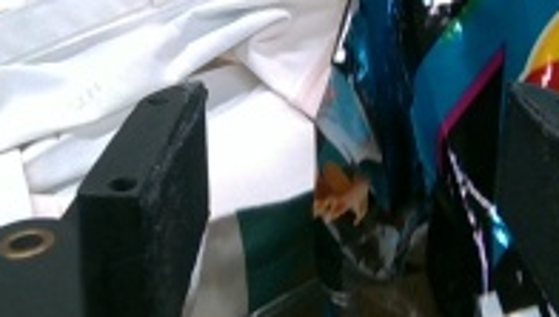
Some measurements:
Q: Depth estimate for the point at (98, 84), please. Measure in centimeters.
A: approx. 35.9 cm
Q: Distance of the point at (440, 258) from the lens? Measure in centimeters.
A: approx. 12.7 cm
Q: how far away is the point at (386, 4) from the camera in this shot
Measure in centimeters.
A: approx. 14.1 cm
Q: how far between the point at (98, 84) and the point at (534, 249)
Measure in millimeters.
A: approx. 308 mm
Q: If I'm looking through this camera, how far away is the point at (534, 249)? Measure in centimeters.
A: approx. 9.1 cm
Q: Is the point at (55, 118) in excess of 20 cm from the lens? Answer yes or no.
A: yes
